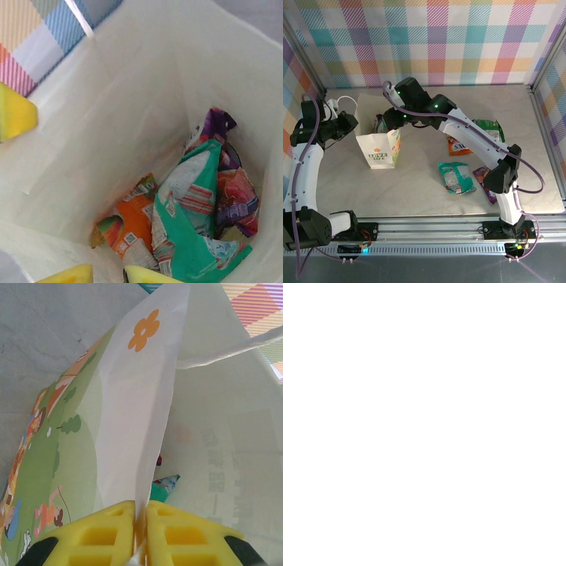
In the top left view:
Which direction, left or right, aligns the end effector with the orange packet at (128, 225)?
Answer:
I'm going with right.
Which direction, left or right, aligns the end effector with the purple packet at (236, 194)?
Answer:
I'm going with right.
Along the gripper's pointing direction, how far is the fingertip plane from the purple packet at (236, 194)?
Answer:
Estimated 16.2 centimeters.
